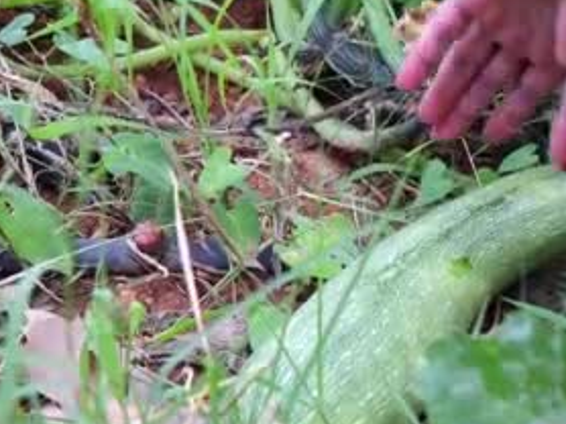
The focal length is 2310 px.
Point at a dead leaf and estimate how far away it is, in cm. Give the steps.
Location: (53, 357)
Edge pixels: (43, 310), (70, 418)
Size in the image = √((70 - 43)² + (418 - 310)²) = 111 px
True size ≈ 6.9 cm
Distance from the camera = focal length × true size / size in the image = 2310 × 6.9 / 111 = 143.6 cm
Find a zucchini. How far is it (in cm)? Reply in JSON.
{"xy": [450, 292], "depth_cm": 158.6}
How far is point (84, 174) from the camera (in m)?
1.738
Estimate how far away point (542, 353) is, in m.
1.122
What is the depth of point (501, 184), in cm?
167.1
